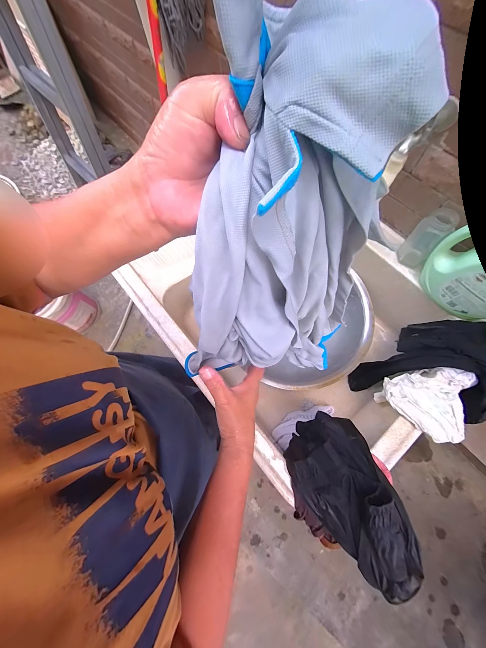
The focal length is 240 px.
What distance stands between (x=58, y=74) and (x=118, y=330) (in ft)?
4.029

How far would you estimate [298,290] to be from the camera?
0.199 metres

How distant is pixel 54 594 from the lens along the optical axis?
131 millimetres

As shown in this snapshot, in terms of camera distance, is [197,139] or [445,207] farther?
[445,207]

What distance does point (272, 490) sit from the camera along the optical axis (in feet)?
3.246

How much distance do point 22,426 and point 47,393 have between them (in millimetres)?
22

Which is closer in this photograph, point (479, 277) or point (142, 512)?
point (142, 512)

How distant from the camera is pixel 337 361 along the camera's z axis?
59.6cm

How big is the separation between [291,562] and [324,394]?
75.6 centimetres

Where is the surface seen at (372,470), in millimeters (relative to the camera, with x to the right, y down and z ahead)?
(195, 221, 357)

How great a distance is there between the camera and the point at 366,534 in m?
0.323

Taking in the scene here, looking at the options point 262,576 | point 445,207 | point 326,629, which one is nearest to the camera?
point 445,207

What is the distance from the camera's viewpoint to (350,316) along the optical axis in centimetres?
63.3

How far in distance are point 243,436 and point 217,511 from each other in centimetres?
8.2

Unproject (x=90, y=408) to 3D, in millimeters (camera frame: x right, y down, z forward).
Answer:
(-116, 64, 181)

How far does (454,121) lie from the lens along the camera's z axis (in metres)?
0.387

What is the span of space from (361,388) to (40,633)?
66.4 centimetres

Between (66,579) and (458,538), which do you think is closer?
(66,579)

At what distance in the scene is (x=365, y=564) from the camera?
1.096 ft

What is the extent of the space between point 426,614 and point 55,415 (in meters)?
1.401

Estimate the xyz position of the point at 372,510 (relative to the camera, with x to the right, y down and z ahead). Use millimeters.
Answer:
(171, 245, 313)

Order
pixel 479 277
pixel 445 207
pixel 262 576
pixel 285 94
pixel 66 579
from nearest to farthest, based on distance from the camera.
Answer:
1. pixel 285 94
2. pixel 66 579
3. pixel 479 277
4. pixel 445 207
5. pixel 262 576

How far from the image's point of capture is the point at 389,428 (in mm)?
446
